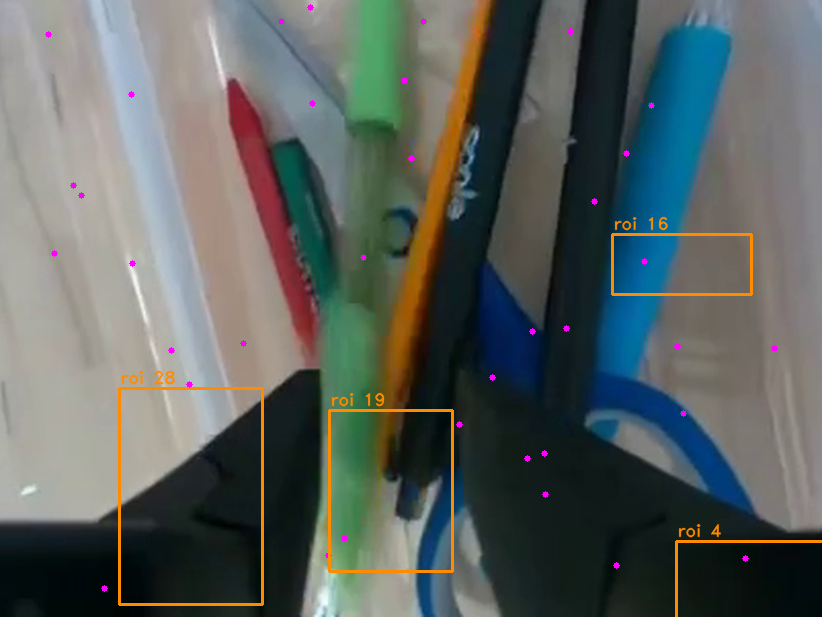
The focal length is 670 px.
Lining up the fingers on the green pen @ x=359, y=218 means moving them 0 cm to the left and 2 cm up.
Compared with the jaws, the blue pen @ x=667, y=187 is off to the right.
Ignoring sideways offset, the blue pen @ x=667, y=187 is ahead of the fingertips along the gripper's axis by 3 cm.
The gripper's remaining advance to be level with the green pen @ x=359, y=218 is 5 cm.
